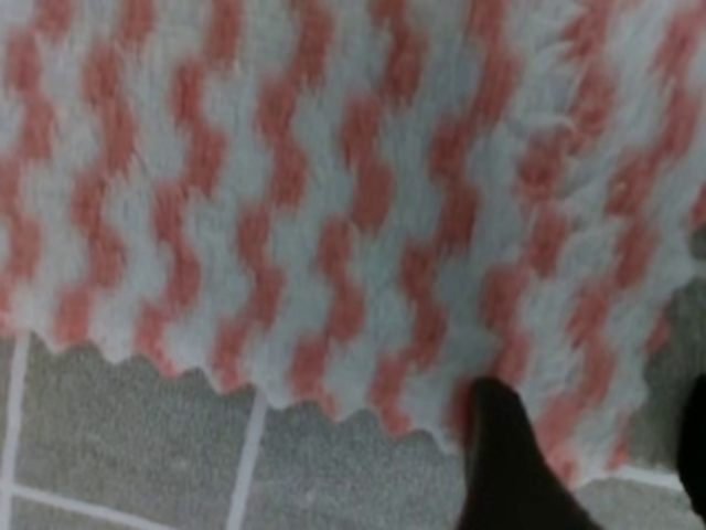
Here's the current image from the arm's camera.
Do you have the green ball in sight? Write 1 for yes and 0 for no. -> 0
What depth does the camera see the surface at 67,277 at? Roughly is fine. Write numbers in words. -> One hundred twenty-eight millimetres
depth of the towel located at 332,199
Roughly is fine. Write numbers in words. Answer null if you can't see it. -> One hundred eighteen millimetres
